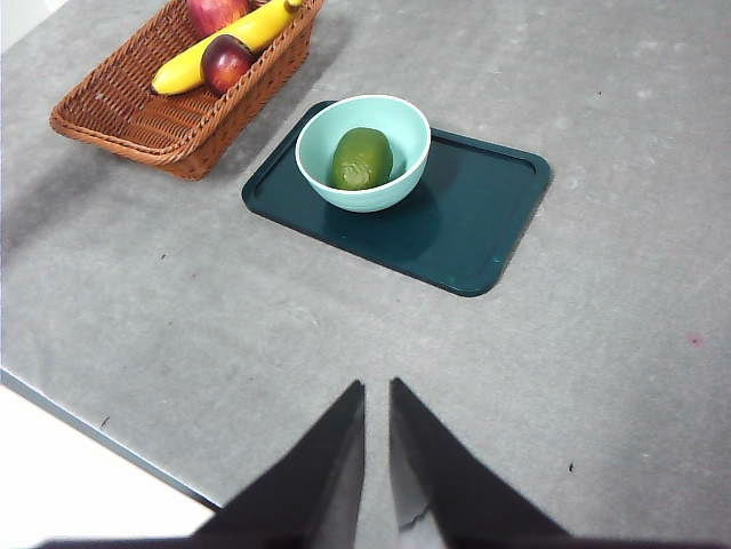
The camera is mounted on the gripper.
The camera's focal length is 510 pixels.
Distance of the surface at x=490, y=459 from the lens? -> 34.9 centimetres.
Give the 3D distance separating the surface at x=599, y=315 and the surface at x=467, y=48. -> 35.5 centimetres.
Which is farther away in this picture, the surface at x=599, y=315 or the surface at x=488, y=119? -> The surface at x=488, y=119.
Which of the surface at x=501, y=372 or the surface at x=467, y=48 is the shorter distance from the camera? -> The surface at x=501, y=372.
Is the surface at x=142, y=370 less than 80 centimetres from the camera? True or false? -> True.
